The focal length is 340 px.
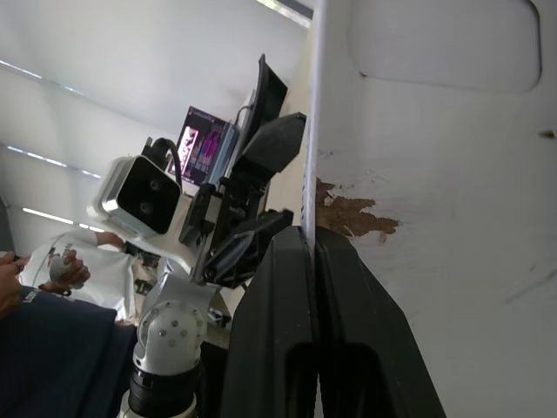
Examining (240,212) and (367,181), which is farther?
(240,212)

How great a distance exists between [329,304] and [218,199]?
0.15 meters

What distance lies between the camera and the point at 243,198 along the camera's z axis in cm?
22.7

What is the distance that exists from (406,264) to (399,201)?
0.89 inches

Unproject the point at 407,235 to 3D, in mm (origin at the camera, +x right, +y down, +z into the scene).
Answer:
(46, 9, 119)

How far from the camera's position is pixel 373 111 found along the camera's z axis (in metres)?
0.13

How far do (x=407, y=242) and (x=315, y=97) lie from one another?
0.193 feet

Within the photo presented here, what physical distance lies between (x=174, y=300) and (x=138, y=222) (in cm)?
10.0

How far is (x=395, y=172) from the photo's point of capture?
0.13m

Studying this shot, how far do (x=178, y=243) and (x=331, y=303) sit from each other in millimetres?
169

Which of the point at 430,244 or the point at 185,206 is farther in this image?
the point at 185,206

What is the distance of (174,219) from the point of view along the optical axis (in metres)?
0.22

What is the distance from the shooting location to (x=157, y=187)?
0.21 meters

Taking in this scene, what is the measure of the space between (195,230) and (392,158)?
0.13 m

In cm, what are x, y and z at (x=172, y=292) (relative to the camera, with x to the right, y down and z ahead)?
(-8.0, 6.6, 27.0)

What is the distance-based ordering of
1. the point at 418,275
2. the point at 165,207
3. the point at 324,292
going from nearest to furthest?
the point at 324,292 < the point at 418,275 < the point at 165,207

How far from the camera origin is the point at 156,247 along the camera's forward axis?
209mm

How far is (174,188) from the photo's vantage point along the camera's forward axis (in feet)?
0.71

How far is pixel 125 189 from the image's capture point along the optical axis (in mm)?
192

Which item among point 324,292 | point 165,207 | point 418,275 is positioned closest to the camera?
point 324,292

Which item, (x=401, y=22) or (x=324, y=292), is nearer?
(x=324, y=292)

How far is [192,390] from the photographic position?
0.30 metres

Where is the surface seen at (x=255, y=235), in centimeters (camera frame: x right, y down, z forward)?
(-0.8, 1.2, 15.8)
